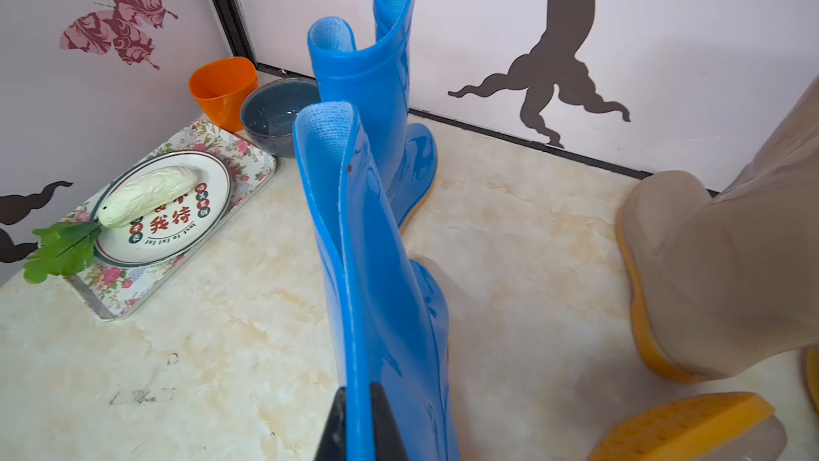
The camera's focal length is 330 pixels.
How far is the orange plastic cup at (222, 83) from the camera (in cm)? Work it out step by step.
Actual span: about 12.2 cm
Endpoints: (210, 119), (233, 56)
Span in pixels = sqrt((233 - 210)^2 + (119 - 56)^2) = 67 px
Depth = focal length * actual span / span in pixels = 330 * 12.2 / 67 = 60.1 cm
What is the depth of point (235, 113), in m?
0.546
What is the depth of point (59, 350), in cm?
38.3
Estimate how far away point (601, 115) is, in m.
0.466
